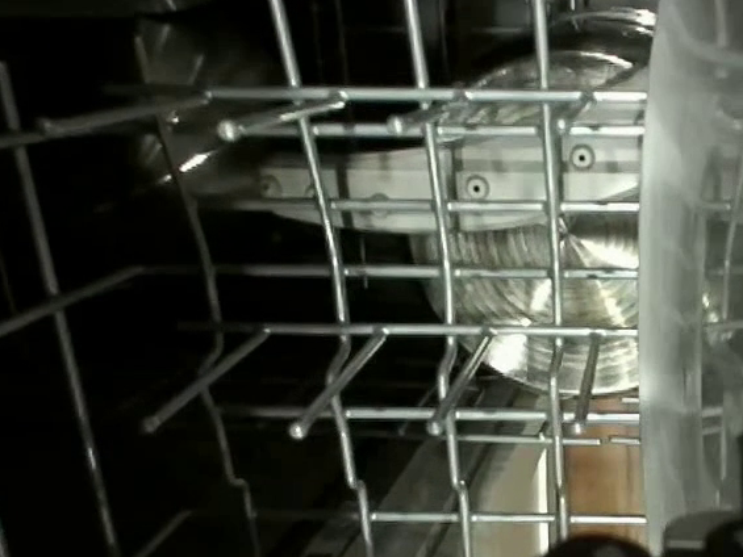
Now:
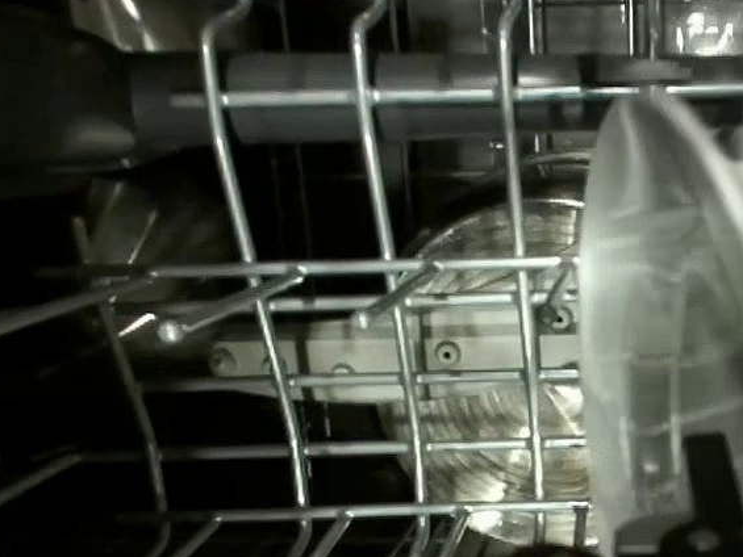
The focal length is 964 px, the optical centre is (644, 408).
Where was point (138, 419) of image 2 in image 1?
[194, 234]
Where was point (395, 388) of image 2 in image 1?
[427, 217]
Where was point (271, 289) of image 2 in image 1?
[314, 111]
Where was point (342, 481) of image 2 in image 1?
[377, 299]
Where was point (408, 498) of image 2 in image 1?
[438, 319]
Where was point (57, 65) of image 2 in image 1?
out of view
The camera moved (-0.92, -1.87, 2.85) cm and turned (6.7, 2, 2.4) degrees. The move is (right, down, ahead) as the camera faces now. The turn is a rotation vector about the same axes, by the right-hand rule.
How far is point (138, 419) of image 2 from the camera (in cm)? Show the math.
In image 1: (194, 234)
Lens distortion: small
With the camera's turn undone = (194, 234) rotated by (-6.7, -2, -2.4) degrees = (154, 366)
Disparity in y = 366 - 419 = -53 px
Pixels from centre = 366 - 408 = -42 px
Depth = (focal length * move down - pixels from centre * move ahead) / disparity = (964 * (-1.87) - (-42) * 2.85) / (-53) = (-1802.68 - (-119.7)) / (-53) = -1682.98 / (-53) = 31.8 cm
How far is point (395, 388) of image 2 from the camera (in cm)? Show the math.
In image 1: (427, 217)
Lens distortion: small
With the camera's turn undone = (427, 217) rotated by (-6.7, -2, -2.4) degrees = (390, 341)
Disparity in y = 341 - 388 = -47 px
Pixels from centre = 341 - 408 = -67 px
Depth = (focal length * move down - pixels from centre * move ahead) / disparity = (964 * (-1.87) - (-67) * 2.85) / (-47) = (-1802.68 - (-190.95)) / (-47) = -1611.73 / (-47) = 34.3 cm
